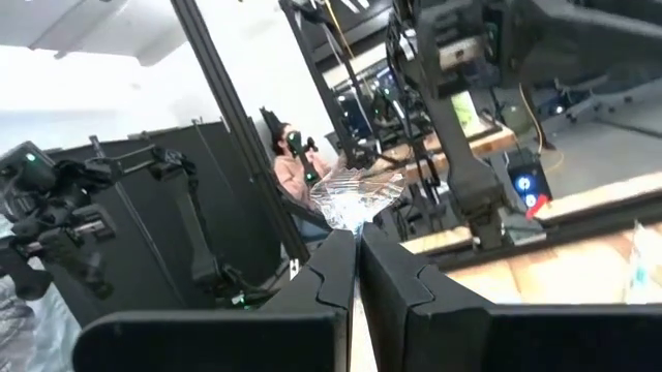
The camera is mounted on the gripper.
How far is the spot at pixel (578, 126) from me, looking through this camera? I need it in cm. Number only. 373.6
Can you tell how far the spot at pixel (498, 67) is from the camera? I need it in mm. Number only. 213
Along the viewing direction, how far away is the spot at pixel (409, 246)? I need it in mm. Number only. 787
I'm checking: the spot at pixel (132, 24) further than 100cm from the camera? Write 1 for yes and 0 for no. 1
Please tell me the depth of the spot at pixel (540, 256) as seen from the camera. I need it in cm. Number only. 53.7
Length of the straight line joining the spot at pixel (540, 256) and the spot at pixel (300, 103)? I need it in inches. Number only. 126.9
